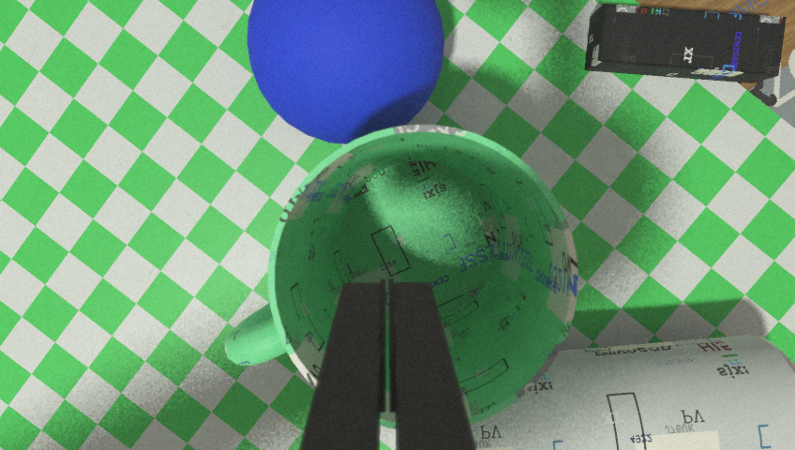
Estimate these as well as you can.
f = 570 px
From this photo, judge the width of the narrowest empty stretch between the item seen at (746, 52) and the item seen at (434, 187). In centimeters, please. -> 5.7 cm
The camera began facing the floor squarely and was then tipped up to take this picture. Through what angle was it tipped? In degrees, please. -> 5°
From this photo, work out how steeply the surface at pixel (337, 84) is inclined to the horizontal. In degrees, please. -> 36°
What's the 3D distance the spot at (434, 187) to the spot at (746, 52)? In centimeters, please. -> 12.0 cm
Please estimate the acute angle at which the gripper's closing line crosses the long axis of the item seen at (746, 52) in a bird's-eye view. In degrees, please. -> 5°
